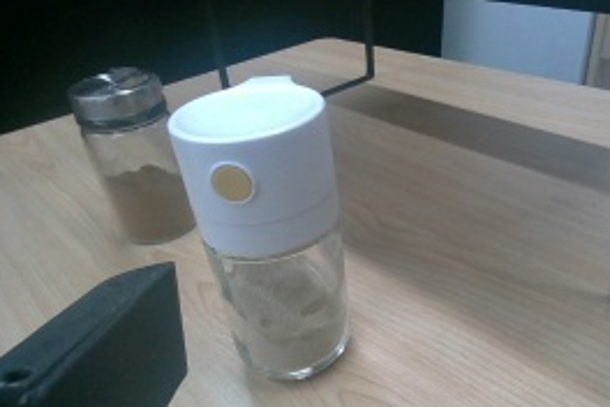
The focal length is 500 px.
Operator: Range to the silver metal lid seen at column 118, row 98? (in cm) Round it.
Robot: approx. 35 centimeters
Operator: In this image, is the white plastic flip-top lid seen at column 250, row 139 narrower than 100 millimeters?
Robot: yep
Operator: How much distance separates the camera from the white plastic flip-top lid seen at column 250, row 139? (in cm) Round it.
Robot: approx. 20 centimeters
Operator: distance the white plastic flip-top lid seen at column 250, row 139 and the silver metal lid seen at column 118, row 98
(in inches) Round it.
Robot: approx. 8 inches
